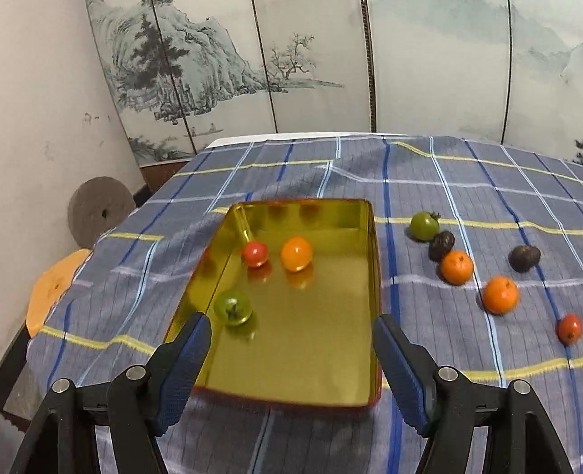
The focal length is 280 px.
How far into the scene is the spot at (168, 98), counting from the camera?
About 123.1 cm
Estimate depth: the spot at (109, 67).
About 114.0 cm
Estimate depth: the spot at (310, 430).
About 17.9 cm
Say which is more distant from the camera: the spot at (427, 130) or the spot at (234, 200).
The spot at (427, 130)
